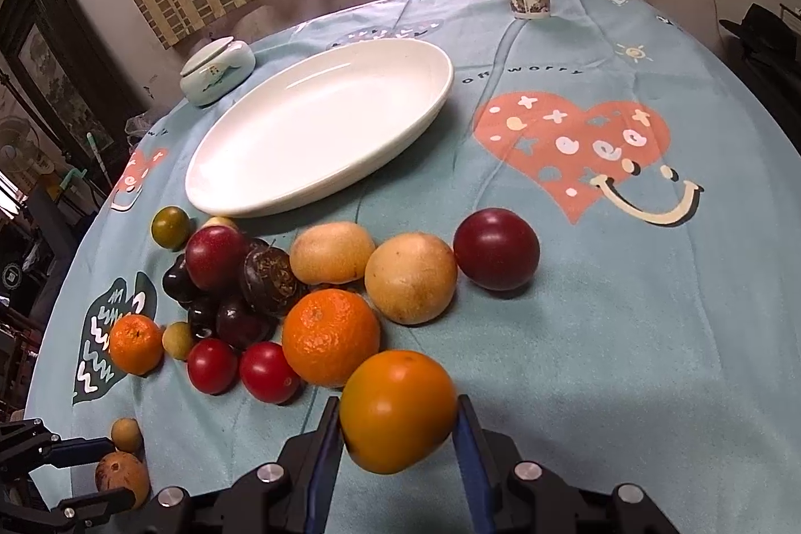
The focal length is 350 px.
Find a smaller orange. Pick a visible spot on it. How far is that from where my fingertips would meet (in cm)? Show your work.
Where the fingertips would meet: pixel (404, 413), depth: about 12.9 cm
Smaller orange: pixel (330, 332), depth: about 14.6 cm
Ahead = object depth - fingertip depth = 14.6 - 12.9 = 1.7 cm
Right of the fingertips: about -3.1 cm
Down from the fingertips: about -3.0 cm
Total distance = sqrt(ahead^2 + right^2 + down^2) = sqrt(1.7^2 + (-3.1)^2 + (-3.0)^2) = 4.6 cm
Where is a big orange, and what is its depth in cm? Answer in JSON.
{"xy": [397, 409], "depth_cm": 9.8}
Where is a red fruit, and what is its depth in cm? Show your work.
Position in the image: (495, 247)
Edges: (465, 218), (528, 281)
Span in pixels = sqrt((528 - 465)^2 + (281 - 218)^2) = 89 px
Physical span: about 4.0 cm
Depth = focal length * physical span / span in pixels = 350 * 4.0 / 89 = 15.7 cm
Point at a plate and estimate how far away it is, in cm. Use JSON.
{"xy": [327, 121], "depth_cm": 27.8}
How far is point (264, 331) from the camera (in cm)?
19.1
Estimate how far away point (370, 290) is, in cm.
16.6
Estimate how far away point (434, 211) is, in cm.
20.2
